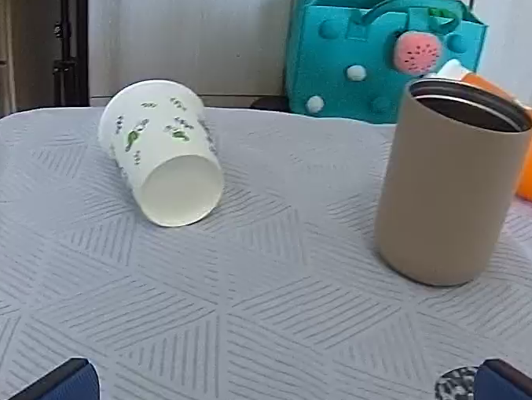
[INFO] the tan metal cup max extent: 0.114 m
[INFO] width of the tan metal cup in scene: 0.070 m
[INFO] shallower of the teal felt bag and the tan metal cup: the tan metal cup
